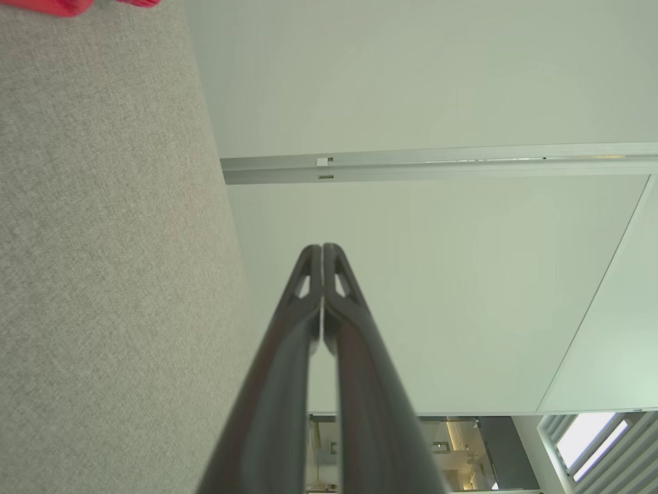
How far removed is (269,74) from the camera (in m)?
0.617

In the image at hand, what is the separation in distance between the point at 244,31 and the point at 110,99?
487mm

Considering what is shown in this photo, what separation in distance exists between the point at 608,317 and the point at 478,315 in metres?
0.323

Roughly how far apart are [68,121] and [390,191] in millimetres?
622

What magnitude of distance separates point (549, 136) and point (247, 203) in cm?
63.1

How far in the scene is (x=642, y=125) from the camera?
1.986 feet

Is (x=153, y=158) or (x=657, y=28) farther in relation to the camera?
(x=657, y=28)

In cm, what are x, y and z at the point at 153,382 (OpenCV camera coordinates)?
(-13.0, 10.1, 24.1)

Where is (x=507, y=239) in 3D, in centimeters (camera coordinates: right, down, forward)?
(39.8, -1.8, 75.9)

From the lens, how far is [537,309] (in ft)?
2.822

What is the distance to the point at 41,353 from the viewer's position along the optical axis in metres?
0.151

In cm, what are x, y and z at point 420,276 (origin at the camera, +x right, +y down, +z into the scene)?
(22.4, 7.1, 83.2)

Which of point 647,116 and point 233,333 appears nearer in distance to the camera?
point 233,333

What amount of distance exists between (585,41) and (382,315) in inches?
27.76

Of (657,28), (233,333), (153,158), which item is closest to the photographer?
(153,158)

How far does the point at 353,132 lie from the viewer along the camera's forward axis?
663 millimetres

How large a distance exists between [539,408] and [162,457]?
119.8cm

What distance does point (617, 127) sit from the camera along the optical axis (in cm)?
61.0

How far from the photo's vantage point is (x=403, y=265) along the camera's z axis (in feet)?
2.687

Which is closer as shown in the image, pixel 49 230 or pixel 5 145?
pixel 5 145

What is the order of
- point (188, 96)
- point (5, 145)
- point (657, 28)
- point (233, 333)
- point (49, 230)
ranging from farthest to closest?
1. point (657, 28)
2. point (233, 333)
3. point (188, 96)
4. point (49, 230)
5. point (5, 145)

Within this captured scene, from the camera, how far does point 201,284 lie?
323 mm

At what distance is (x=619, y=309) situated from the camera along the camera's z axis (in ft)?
2.766
